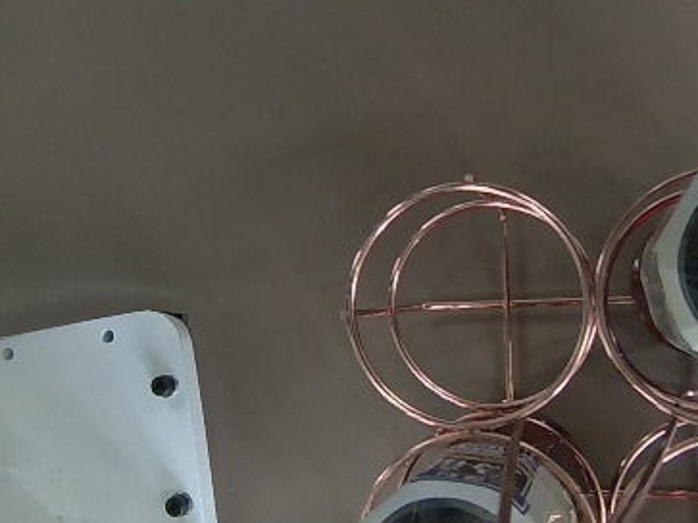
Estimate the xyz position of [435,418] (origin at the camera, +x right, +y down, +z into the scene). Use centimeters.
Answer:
(4.0, 7.2, 40.9)

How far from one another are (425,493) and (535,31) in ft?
0.828

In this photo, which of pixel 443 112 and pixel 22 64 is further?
pixel 22 64

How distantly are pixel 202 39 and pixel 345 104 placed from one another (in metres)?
0.087

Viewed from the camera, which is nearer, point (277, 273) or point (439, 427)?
point (439, 427)

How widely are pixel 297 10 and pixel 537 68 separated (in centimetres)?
12.8

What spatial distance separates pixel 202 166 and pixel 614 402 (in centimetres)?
23.9

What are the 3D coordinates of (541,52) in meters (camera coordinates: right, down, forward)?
(0.092, -0.100, 0.425)

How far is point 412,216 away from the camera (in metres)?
0.437

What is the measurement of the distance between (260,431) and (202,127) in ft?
0.524

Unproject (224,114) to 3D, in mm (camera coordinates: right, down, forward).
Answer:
(-64, -76, 472)

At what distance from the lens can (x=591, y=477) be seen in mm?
384

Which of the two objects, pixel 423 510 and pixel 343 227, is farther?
pixel 343 227

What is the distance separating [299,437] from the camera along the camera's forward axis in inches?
17.51

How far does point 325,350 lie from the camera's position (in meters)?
0.445

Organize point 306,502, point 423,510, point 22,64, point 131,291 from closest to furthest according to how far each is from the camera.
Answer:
point 423,510 < point 306,502 < point 131,291 < point 22,64

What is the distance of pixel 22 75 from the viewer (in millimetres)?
511

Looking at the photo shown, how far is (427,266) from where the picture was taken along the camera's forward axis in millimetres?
433

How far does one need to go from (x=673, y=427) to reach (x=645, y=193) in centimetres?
10.8

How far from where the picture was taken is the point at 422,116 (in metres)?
0.440

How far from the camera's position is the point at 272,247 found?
45.8 centimetres

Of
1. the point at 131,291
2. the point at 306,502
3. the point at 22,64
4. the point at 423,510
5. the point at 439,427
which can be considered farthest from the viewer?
the point at 22,64

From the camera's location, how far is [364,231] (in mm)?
444
